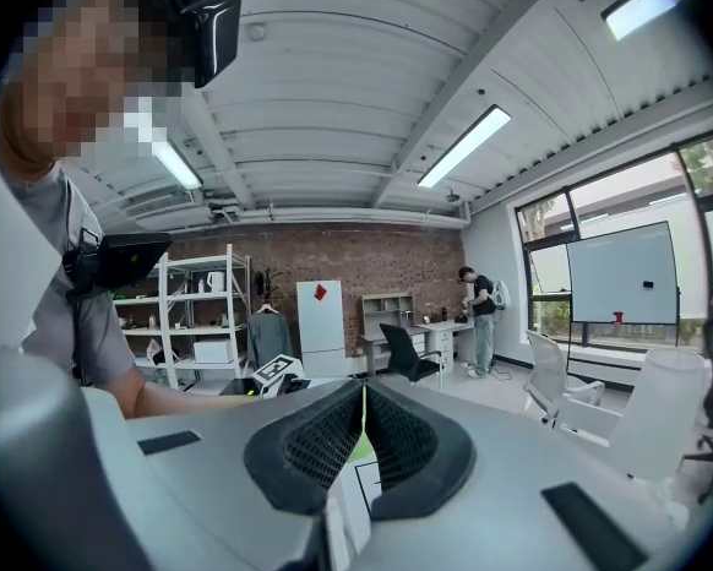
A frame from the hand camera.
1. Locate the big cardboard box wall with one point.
No big cardboard box wall in this image.
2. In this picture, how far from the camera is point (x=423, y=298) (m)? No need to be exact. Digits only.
3.5
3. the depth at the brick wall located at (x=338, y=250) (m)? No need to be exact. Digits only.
3.2
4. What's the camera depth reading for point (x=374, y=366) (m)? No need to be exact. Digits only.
3.0
